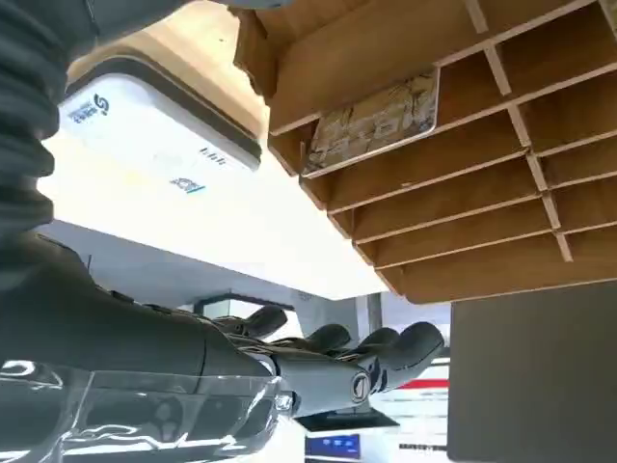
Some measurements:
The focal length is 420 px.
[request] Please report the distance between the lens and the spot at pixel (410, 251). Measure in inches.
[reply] about 9 in
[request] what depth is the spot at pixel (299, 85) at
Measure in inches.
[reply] about 8 in
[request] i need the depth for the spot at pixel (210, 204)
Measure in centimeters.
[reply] about 42 cm
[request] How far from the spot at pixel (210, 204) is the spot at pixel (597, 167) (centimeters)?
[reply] about 33 cm
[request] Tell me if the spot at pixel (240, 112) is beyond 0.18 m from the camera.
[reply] yes
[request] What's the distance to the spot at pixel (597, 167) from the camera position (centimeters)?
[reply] about 17 cm
